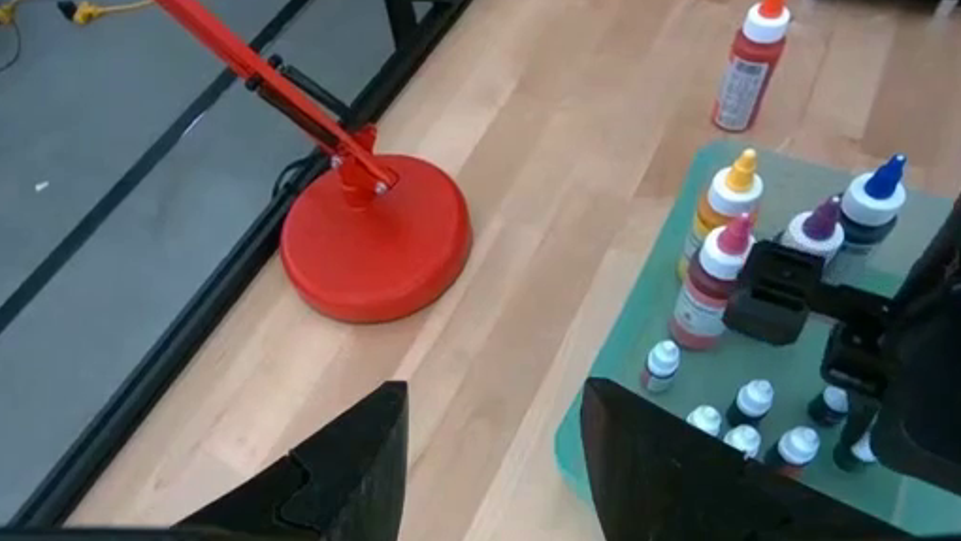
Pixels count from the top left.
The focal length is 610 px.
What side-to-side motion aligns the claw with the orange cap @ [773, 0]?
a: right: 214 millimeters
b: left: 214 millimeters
a

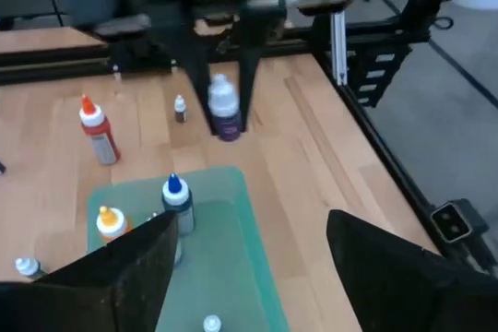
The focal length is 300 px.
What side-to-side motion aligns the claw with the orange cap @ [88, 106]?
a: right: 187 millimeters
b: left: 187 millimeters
b

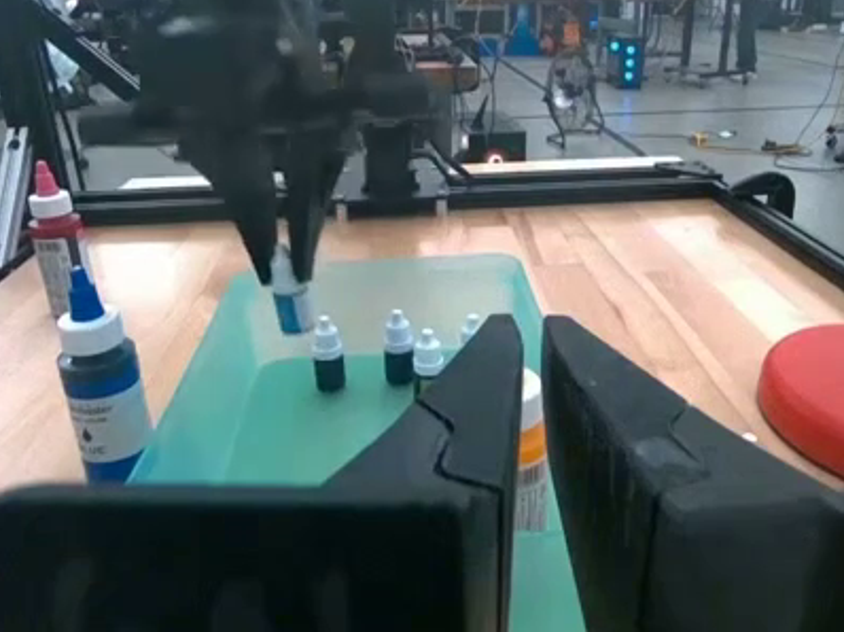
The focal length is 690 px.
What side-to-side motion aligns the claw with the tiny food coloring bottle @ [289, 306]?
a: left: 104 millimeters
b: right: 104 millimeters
a

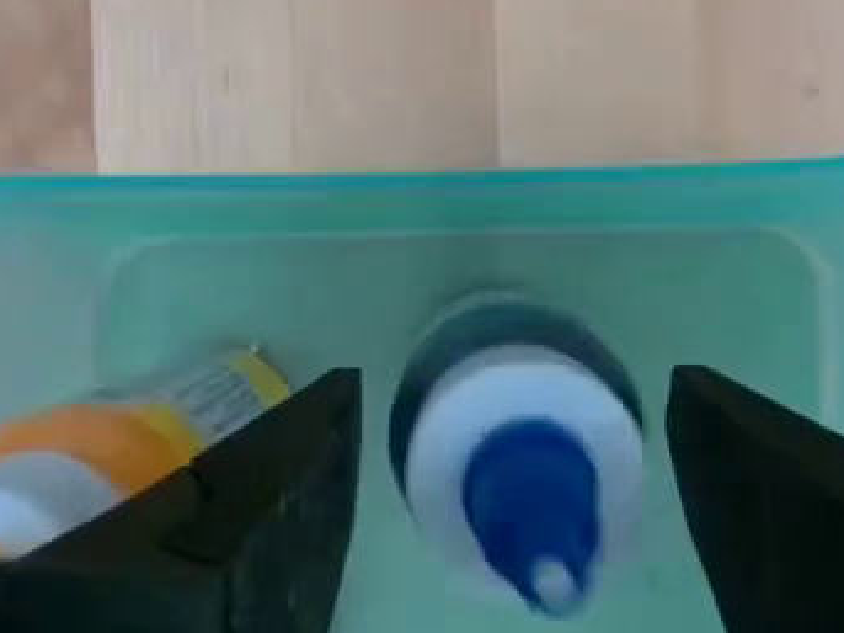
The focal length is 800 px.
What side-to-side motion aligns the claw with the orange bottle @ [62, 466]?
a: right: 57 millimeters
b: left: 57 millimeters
b

